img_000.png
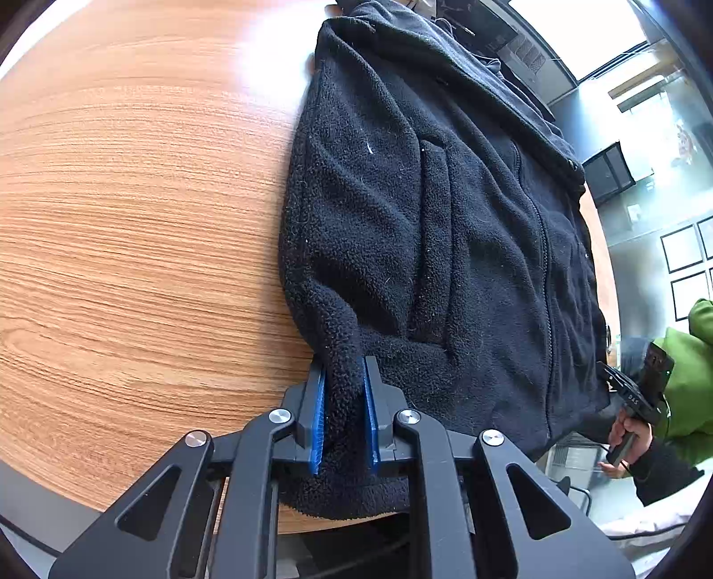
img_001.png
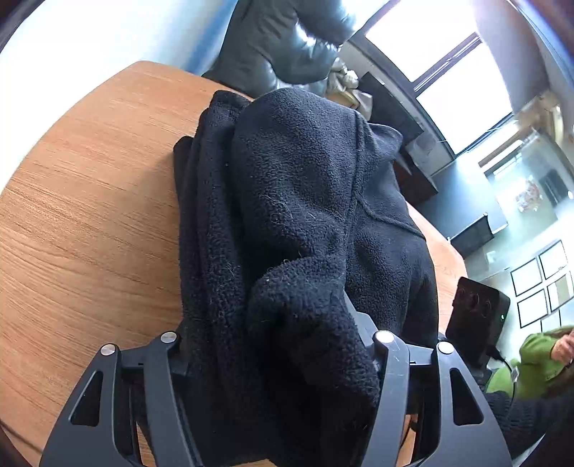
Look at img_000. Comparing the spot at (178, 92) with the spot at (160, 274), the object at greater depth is the spot at (178, 92).
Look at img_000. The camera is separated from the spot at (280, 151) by 203 millimeters.
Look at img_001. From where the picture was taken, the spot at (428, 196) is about 1729 millimeters away.
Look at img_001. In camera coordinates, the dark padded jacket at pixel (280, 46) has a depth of 487 millimeters.
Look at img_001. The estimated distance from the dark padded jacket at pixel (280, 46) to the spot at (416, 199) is 1837 millimeters.
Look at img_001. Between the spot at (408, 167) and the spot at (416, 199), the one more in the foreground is the spot at (408, 167).
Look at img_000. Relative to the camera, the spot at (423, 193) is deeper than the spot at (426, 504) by 178 millimeters.
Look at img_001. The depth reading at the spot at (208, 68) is 466 millimeters.
